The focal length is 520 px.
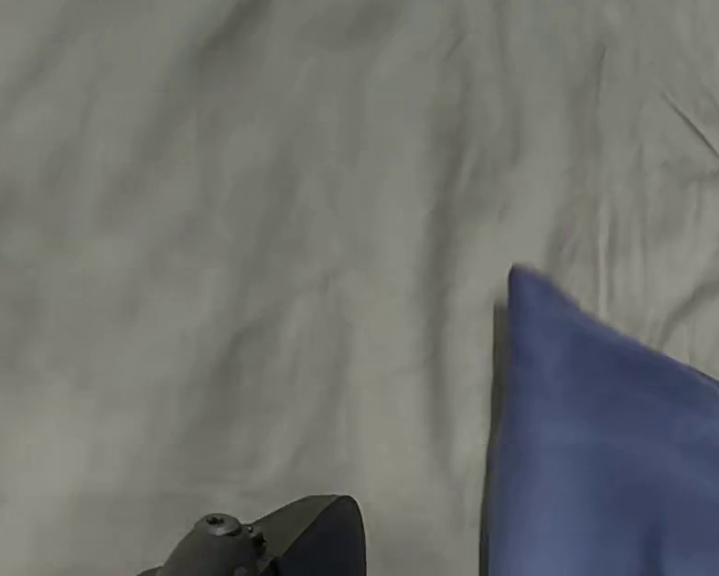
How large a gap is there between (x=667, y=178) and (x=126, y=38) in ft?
0.814

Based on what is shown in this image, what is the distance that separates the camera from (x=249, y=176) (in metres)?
0.117

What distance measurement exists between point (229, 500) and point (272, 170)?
2.80 inches

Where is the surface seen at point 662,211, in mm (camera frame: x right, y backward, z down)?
(147, -222, -39)

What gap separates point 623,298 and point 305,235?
0.133 m

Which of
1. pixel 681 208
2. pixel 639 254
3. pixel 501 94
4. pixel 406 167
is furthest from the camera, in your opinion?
pixel 681 208

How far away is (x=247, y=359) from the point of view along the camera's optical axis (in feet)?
0.360

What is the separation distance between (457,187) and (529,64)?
0.075m

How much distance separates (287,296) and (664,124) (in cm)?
24.4

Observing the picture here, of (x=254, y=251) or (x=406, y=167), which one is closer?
(x=254, y=251)

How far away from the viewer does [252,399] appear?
10.8cm

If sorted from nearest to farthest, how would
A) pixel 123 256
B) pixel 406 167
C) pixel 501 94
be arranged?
pixel 123 256, pixel 406 167, pixel 501 94

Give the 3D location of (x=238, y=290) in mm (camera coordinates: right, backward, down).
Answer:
(-26, -112, 1)

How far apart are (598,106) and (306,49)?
5.70 inches

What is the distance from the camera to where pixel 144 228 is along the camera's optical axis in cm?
10.3

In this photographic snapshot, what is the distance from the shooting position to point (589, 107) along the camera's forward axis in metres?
0.202

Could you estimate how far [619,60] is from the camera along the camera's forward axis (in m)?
0.233

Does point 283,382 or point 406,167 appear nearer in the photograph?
point 283,382

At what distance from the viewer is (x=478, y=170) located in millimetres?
156

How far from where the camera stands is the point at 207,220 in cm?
11.1

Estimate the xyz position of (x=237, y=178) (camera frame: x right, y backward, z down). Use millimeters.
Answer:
(-28, -116, -24)

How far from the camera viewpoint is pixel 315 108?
0.130 metres

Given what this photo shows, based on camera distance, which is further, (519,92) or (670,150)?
(670,150)
